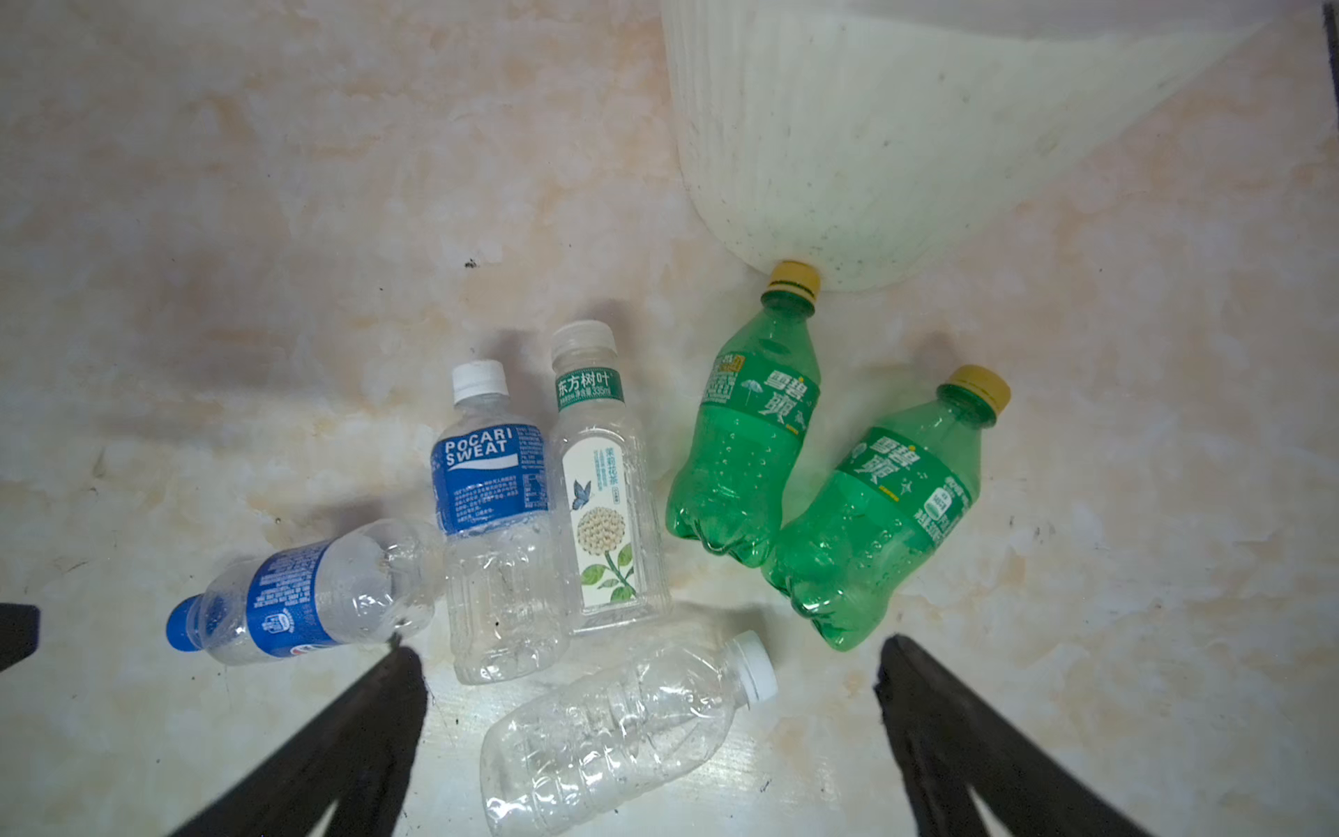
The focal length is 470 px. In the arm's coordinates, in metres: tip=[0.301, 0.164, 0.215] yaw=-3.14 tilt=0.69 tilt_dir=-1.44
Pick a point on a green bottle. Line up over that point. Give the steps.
Green bottle: at (760, 396)
Going straight down, the gripper lands at: (678, 560)
Offset right in the picture: about 0.046 m
Offset up in the picture: about 0.083 m
Picture right, in the arm's axes = (cos(yaw), sin(yaw)) = (cos(-3.14), sin(-3.14)) = (-1.000, -0.002)
Picture up, in the arm's axes = (-sin(yaw), cos(yaw)) = (0.002, -1.000)
Move = offset right * picture right + offset up * picture up = 0.046 * (-1.000, -0.002) + 0.083 * (0.002, -1.000) = (-0.046, -0.083) m
Goal = tip + move = (0.301, 0.164) + (-0.046, -0.083) = (0.255, 0.081) m
Length of the move = sqrt((-0.046)^2 + (-0.083)^2) = 0.095 m
Already lined up (within 0.02 m)? 0.095 >= 0.02, so no
